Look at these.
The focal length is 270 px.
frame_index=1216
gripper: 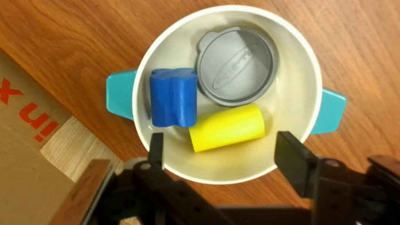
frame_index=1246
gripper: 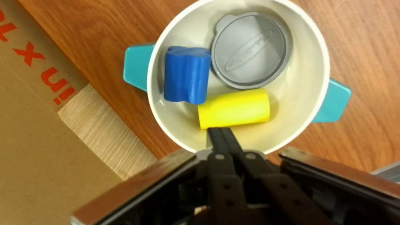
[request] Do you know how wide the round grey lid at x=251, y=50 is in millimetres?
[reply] Roughly 65 mm
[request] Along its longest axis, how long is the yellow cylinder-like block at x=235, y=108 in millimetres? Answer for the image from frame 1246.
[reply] Roughly 61 mm
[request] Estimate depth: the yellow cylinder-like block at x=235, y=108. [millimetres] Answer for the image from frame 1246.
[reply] Roughly 232 mm
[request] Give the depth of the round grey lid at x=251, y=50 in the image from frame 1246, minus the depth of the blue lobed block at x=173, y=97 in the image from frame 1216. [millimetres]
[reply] 33 mm
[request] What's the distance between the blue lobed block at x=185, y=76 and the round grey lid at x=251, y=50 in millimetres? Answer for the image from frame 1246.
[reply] Roughly 68 mm
